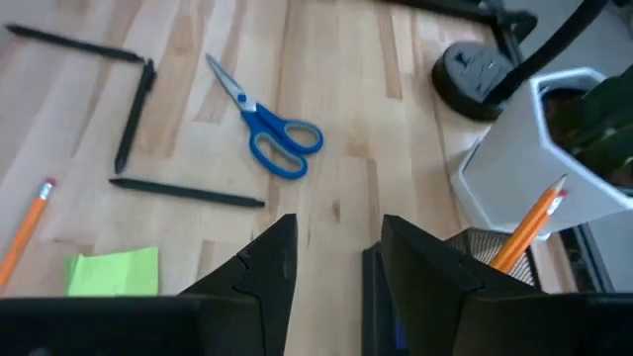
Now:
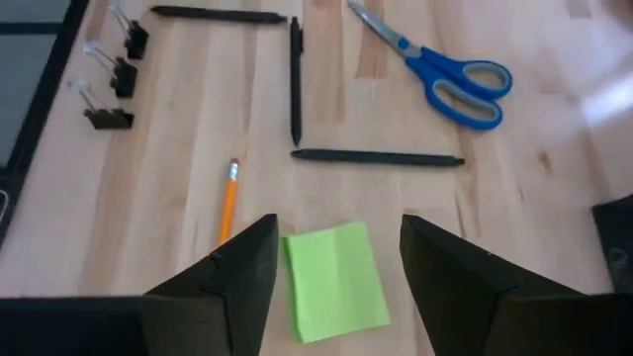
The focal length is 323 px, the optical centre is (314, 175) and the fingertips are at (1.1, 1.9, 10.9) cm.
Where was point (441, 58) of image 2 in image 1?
[270, 115]
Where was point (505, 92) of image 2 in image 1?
[315, 150]
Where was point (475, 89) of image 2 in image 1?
[291, 144]
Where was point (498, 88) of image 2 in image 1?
[309, 146]
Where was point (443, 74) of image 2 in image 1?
[268, 128]
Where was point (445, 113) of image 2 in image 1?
[261, 161]
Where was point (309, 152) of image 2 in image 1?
[127, 182]
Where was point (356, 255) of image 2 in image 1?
[144, 278]
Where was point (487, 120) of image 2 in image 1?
[292, 171]
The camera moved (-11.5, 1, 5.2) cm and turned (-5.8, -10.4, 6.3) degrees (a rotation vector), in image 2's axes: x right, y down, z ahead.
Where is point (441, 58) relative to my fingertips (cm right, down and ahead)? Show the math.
In image 1: (270, 115)
Lens distortion: small
Without the rotation = (270, 115) rotated by (5.8, 10.4, -6.3) degrees = (320, 83)
Shift in x = 320 - 441 = -121 px
Pixels from centre = 320 - 314 = 6 px
Depth = (focal length × move right - pixels from centre × move ahead) / shift = (323 × (-11.5) - 6 × 5.2) / (-121) = (-3714.5 - 31.2) / (-121) = -3745.7 / (-121) = 31.0 cm
Right of the camera = (x - centre x) × depth / focal length = (441 - 314) × 31.0 / 323 = 12.2 cm
Down from the camera = (y - centre y) × depth / focal length = (58 - 175) × 31.0 / 323 = -11.2 cm
From the fingertips = (right, down, depth) - fingertips = (12.2, -11.2, 31.0) - (1.1, 1.9, 10.9) = (11.1, -13.1, 20.1) cm
If I closed now, would that point be between the fingertips? no
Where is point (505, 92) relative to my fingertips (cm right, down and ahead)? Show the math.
In image 1: (315, 150)
Lens distortion: small
Without the rotation = (315, 150) rotated by (5.8, 10.4, -6.3) degrees = (370, 113)
Shift in x = 370 - 505 = -135 px
Pixels from centre = 370 - 314 = 56 px
Depth = (focal length × move right - pixels from centre × move ahead) / shift = (323 × (-11.5) - 56 × 5.2) / (-135) = (-3714.5 - 291.2) / (-135) = -4005.7 / (-135) = 29.7 cm
Right of the camera ≈ 17.8 cm
Down from the camera ≈ -7.7 cm
From the fingertips = (right, down, depth) - fingertips = (17.8, -7.7, 29.7) - (1.1, 1.9, 10.9) = (16.7, -9.6, 18.8) cm
If I closed now, would that point be between the fingertips? no
